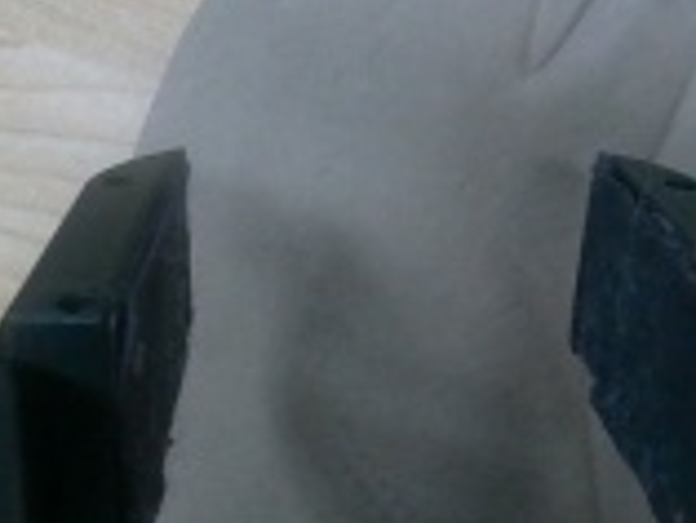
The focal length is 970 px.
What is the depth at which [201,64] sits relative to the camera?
16.3cm

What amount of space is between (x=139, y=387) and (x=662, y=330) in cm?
4.4

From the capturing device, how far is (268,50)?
6.27 inches

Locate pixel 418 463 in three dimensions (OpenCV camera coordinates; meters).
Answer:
(0.008, 0.023, 0.112)

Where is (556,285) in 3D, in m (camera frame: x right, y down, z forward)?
(0.027, 0.003, 0.126)

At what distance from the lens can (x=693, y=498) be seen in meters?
0.08

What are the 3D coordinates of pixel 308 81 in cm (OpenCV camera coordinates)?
(-0.7, -2.9, 15.3)

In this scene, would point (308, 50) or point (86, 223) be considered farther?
point (308, 50)

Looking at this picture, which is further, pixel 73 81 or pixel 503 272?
pixel 73 81

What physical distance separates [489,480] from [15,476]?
6.2 cm

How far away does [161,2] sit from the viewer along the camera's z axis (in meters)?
0.19

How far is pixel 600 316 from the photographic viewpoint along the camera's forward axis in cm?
9.8

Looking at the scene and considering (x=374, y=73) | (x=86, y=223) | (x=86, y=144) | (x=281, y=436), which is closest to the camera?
(x=86, y=223)

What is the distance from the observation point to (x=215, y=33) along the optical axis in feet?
0.54

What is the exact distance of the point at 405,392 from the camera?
0.12 meters

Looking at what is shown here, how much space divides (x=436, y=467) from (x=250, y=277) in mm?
40

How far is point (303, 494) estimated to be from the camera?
0.371ft

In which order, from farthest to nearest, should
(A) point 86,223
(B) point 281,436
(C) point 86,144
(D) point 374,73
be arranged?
(C) point 86,144 > (D) point 374,73 > (B) point 281,436 > (A) point 86,223

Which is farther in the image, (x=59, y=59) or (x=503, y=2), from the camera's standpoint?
(x=59, y=59)

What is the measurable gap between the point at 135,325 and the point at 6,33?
13.3 cm

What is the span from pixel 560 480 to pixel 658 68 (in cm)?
6.3

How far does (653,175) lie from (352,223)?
0.05 m

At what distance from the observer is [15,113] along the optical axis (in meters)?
0.18
